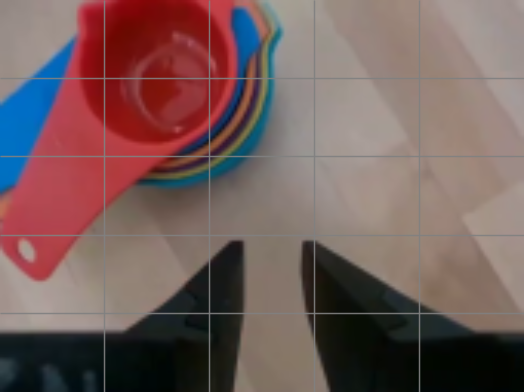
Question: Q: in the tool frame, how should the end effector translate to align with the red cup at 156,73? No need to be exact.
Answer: Aligning the claw with the red cup at 156,73 in the end effector's frame takes 47 mm to the left and 52 mm up.

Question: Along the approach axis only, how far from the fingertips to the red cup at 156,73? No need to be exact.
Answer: The remaining forward travel before the fingers are even with the red cup at 156,73 is 62 mm.

